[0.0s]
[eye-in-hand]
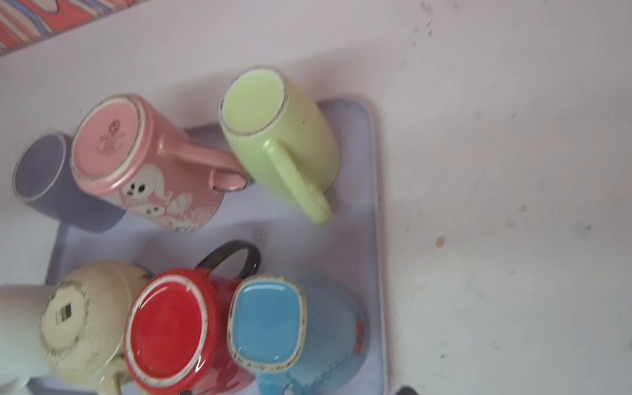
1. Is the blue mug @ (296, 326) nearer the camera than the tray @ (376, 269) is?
yes
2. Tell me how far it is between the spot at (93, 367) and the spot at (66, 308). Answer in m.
Best guess: 0.049 m.
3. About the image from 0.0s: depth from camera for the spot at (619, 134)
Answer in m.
Looks like 0.290 m.
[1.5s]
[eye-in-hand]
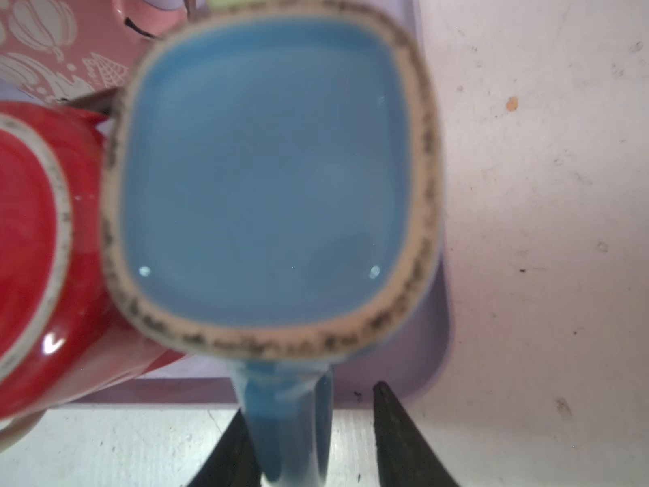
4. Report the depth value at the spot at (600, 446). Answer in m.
Looks like 0.121 m.
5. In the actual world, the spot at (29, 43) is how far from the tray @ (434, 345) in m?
I'd say 0.228 m.
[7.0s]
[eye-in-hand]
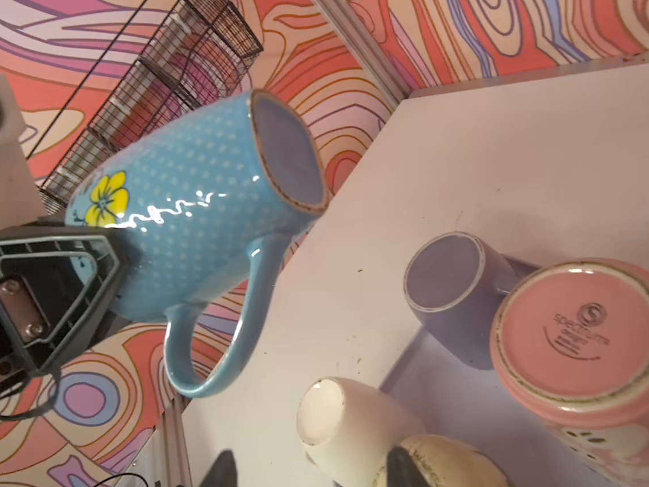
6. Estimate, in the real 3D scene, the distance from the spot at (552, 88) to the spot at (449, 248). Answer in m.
Roughly 0.295 m.
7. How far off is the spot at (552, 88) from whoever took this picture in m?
Close to 0.487 m.
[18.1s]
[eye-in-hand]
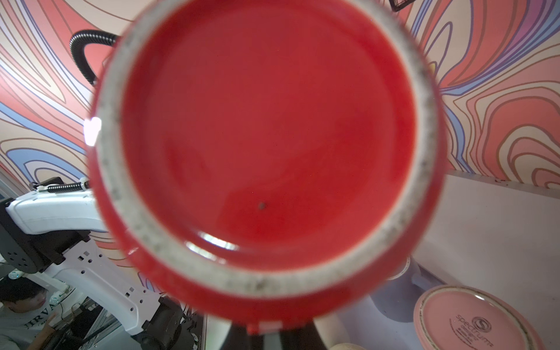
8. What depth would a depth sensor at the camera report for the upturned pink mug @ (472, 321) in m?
0.185 m from the camera.
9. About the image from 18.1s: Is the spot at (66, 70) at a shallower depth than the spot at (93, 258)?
no
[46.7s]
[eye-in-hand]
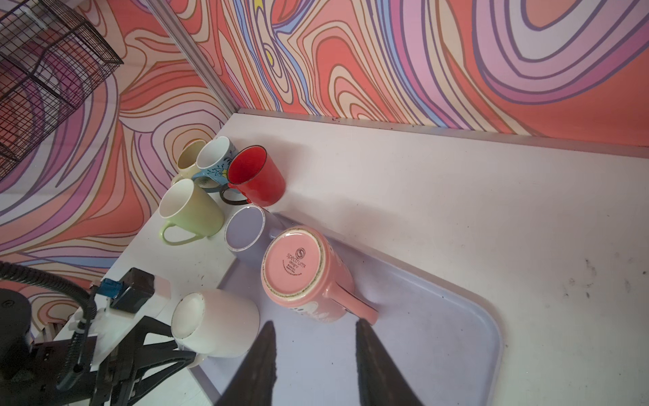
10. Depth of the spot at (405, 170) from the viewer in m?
Somewhere near 0.391 m.
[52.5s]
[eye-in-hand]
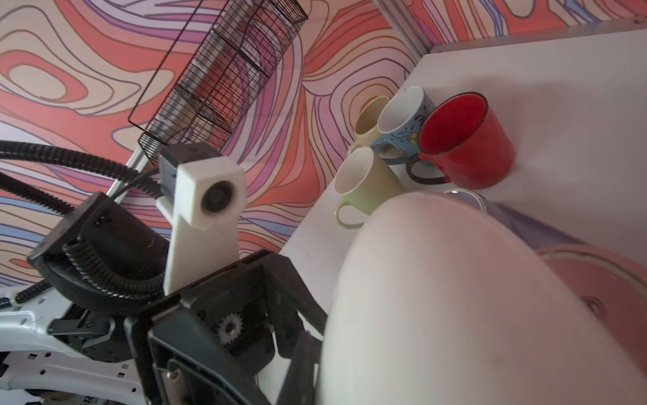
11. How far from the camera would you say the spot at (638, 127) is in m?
Its depth is about 0.265 m.
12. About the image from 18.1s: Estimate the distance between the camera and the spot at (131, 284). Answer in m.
Somewhere near 0.384 m.
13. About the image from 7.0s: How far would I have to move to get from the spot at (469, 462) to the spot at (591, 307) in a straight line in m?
0.113 m
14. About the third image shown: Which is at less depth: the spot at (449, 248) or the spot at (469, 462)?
The spot at (469, 462).
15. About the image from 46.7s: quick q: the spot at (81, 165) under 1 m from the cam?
yes
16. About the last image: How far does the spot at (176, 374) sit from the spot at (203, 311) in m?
roughly 0.030 m
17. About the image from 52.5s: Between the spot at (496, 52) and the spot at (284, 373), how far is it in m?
Approximately 0.626 m.
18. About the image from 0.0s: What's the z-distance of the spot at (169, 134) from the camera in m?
0.297 m, roughly.
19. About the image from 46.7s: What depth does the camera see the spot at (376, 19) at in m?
Around 0.356 m.
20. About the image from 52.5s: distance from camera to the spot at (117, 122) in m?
It's about 0.564 m away.
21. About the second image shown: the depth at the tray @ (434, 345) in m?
I'd estimate 0.127 m.
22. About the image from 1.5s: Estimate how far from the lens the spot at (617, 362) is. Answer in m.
The spot at (617, 362) sits about 0.124 m away.
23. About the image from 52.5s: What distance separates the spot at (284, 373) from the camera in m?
The spot at (284, 373) sits about 0.476 m away.
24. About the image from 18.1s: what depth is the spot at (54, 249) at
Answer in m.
It's about 0.312 m away.
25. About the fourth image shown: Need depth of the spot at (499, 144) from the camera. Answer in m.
About 0.396 m from the camera.
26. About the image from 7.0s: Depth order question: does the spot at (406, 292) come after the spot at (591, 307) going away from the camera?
yes
